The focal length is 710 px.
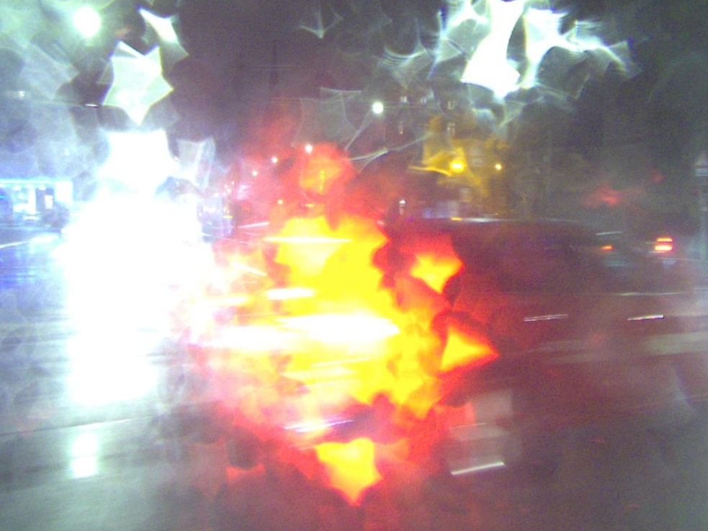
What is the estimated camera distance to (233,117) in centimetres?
2761

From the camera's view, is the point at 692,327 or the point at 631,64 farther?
the point at 631,64

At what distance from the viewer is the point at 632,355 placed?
5032 mm

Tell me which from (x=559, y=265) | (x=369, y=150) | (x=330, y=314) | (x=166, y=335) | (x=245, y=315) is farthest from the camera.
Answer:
(x=166, y=335)

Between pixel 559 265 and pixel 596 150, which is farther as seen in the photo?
pixel 596 150

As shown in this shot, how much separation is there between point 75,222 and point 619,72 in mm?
39792

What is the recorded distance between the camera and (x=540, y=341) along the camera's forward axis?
4.41m

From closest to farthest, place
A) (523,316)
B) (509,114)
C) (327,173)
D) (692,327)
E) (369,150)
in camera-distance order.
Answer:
(523,316) → (692,327) → (369,150) → (327,173) → (509,114)

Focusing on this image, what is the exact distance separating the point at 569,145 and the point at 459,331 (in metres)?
54.1

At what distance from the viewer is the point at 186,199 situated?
22650 mm

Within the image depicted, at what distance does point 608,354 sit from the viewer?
485 centimetres

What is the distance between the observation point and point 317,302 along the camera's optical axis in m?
3.67

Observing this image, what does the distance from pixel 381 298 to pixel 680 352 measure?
109 inches

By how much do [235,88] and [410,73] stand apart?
7.46 m

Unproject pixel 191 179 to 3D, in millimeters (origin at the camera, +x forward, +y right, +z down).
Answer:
(22548, -5311, -2704)

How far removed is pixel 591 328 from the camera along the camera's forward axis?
4.77m

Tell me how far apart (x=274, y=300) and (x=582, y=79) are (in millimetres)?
60845

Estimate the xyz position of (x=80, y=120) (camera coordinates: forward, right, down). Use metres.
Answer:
(51.68, -20.97, -10.61)

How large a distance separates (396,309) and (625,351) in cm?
196

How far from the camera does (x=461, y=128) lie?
30.1 meters

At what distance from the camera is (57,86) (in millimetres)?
55276

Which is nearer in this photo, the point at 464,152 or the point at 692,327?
the point at 692,327

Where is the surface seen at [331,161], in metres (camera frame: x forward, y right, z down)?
(6.38, -0.21, -0.90)
